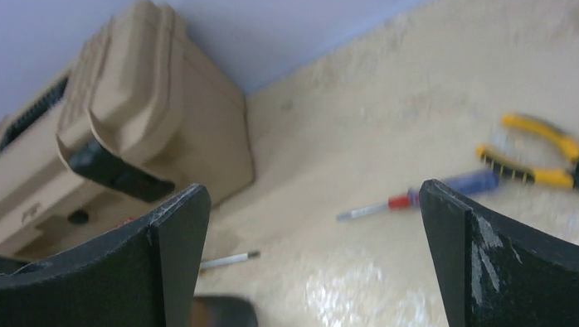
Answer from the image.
Operator: Compute the depth of point 467,60 in camera coordinates. (in centimetres)
Robot: 44.4
Operator: Along the viewing direction, how far away is point 106,196 (centimetres)?
Robot: 45.8
Operator: Point 162,116 or point 455,278: which one is nearer the camera?
Robot: point 455,278
Operator: What's the depth to point 370,120 (centimetres)?
Robot: 47.7
Operator: At what distance from the camera does point 184,157 appear (centimetres)?
Robot: 44.2
Operator: So how far is point 106,196 from point 467,60 (centimetres)?
Robot: 48.2
